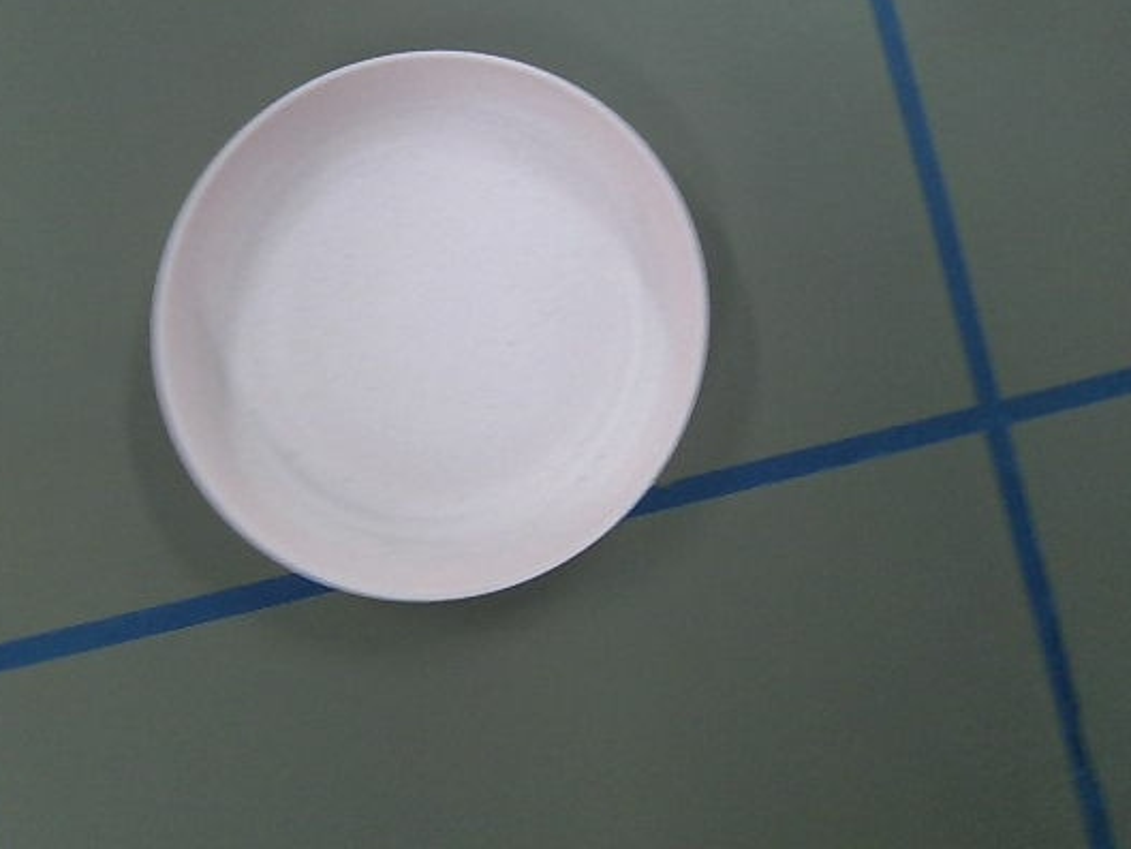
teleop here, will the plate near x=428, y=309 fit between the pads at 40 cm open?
yes
